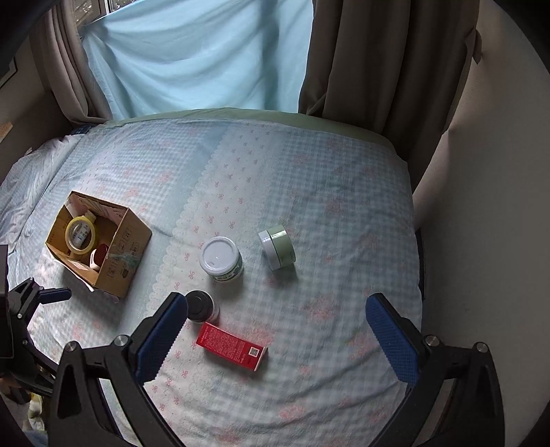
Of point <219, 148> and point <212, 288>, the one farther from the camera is point <219, 148>.
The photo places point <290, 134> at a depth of 0.536 m.
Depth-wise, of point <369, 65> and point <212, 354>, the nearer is point <212, 354>.
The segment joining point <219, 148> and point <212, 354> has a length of 0.489 m.
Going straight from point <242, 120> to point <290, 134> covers 0.168 m.
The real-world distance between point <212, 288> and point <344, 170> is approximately 0.390 m.
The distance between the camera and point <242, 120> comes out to 0.579 m.
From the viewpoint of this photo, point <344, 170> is 0.470 m away.
